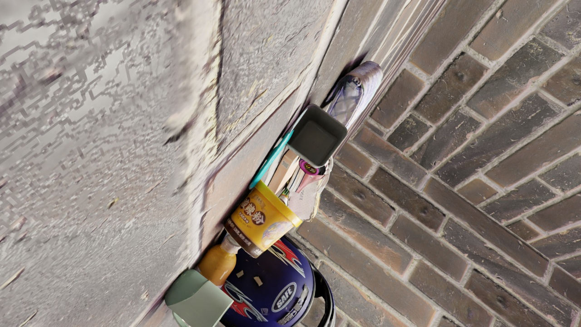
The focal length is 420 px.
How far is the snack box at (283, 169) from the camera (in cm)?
98.2
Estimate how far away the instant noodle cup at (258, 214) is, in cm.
81.0
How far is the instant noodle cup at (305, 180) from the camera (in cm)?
134.2
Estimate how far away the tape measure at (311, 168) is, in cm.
93.6
